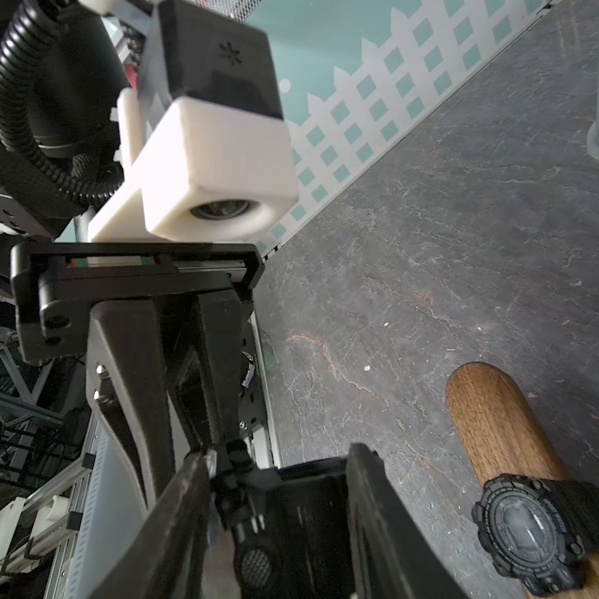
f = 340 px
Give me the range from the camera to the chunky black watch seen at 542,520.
19.0 cm

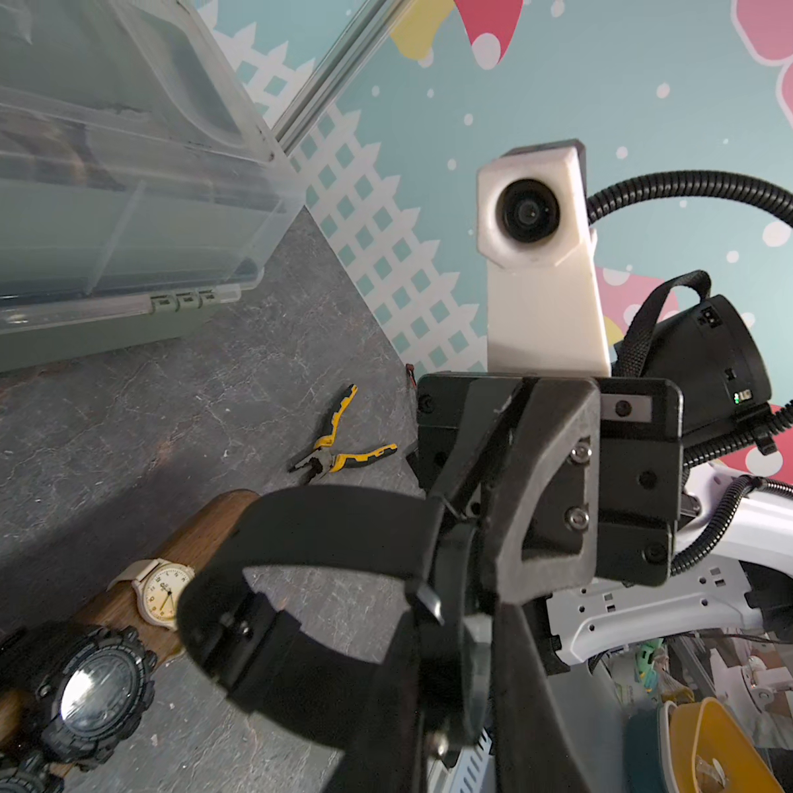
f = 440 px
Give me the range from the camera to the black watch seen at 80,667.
21.5 cm

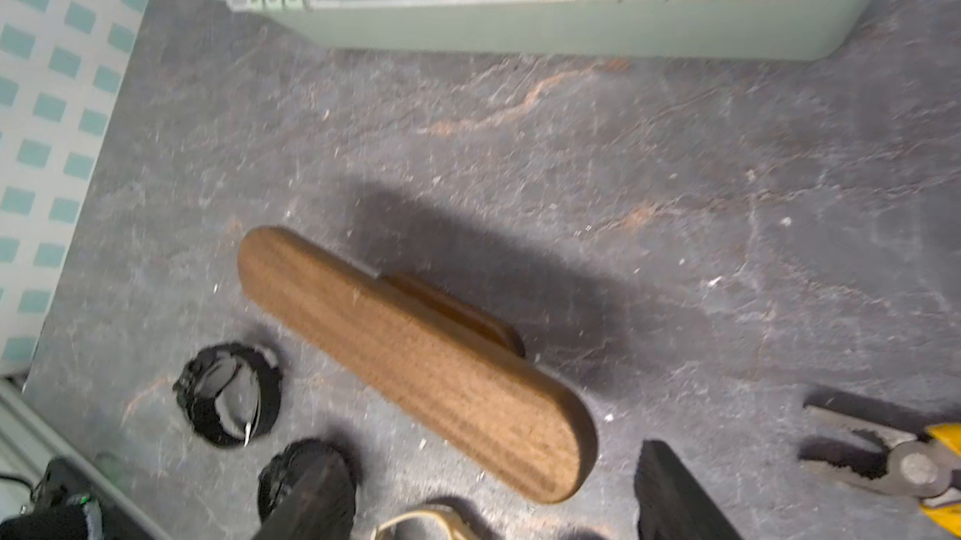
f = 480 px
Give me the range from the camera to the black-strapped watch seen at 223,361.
39.9 cm

